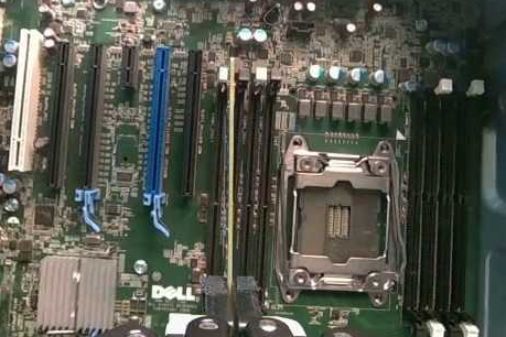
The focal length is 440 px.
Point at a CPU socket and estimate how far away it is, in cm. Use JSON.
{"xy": [337, 214], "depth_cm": 27.4}
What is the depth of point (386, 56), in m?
0.284
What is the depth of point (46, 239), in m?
0.271
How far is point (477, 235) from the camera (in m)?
0.277
